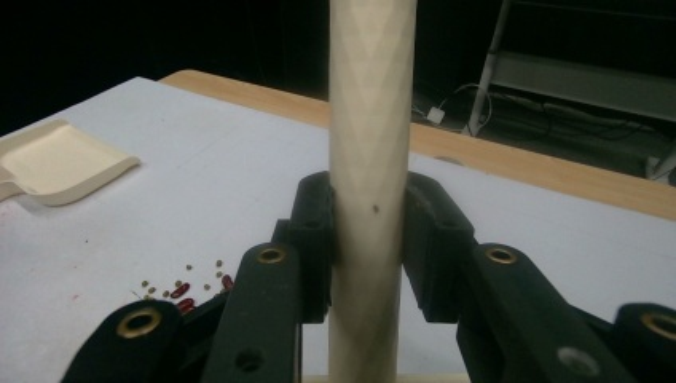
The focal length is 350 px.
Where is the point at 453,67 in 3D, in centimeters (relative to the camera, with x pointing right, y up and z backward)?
(55.9, 59.4, -166.4)

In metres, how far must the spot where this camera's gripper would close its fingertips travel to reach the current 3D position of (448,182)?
0.28

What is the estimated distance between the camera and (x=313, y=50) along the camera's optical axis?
161.0cm

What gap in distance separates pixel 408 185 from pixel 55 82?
3.707 ft

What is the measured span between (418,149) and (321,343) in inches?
11.13

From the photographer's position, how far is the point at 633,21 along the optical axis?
1.21m

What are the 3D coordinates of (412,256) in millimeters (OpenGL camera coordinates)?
(19, -17, -89)

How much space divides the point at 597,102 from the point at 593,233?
1427 millimetres

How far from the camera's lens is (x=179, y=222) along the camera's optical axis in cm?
33.8

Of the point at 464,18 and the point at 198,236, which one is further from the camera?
the point at 464,18

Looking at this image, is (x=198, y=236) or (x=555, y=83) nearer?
(x=198, y=236)

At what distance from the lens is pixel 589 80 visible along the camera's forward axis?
137.3cm

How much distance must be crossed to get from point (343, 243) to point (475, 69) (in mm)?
1728

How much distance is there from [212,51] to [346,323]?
1.36m

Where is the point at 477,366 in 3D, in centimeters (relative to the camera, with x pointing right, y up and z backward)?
(2.9, -3.6, -7.0)

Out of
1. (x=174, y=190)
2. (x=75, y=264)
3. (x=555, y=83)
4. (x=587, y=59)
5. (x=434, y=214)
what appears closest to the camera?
(x=434, y=214)

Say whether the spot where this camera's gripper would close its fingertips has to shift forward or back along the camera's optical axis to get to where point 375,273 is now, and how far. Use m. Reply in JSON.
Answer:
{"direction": "back", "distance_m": 0.019}

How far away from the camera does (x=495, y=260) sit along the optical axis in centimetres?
7.0

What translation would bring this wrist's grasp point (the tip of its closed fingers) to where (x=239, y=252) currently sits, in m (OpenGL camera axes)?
(-0.095, -0.048, -0.195)

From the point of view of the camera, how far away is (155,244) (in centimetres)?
31.6

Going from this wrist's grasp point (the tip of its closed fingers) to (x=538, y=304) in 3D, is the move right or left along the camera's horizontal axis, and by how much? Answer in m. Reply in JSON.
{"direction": "right", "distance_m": 0.025}

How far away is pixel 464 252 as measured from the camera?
76 mm

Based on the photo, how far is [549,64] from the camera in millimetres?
1405

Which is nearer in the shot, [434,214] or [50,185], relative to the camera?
[434,214]

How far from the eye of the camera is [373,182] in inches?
3.48

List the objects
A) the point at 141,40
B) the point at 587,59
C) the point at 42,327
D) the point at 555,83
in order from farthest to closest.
the point at 555,83 → the point at 587,59 → the point at 141,40 → the point at 42,327

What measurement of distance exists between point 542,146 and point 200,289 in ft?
5.82
